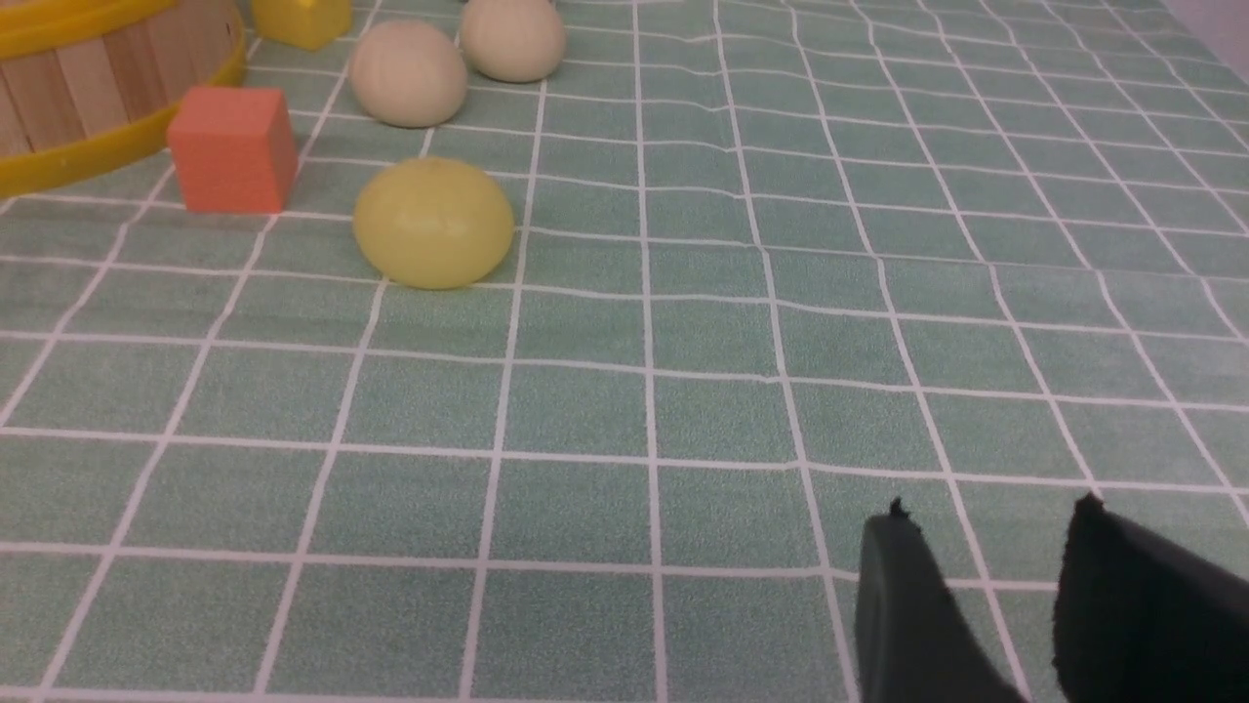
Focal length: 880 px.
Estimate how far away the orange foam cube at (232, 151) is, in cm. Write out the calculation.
True size: about 4.8 cm
Edges: (232, 87), (232, 213)
Size in the image = 213 - 87 = 126 px
Distance = focal length * true size / size in the image = 880 * 4.8 / 126 = 33.5 cm
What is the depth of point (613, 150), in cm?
40.7
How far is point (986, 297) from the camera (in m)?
0.35
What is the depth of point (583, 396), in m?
0.29
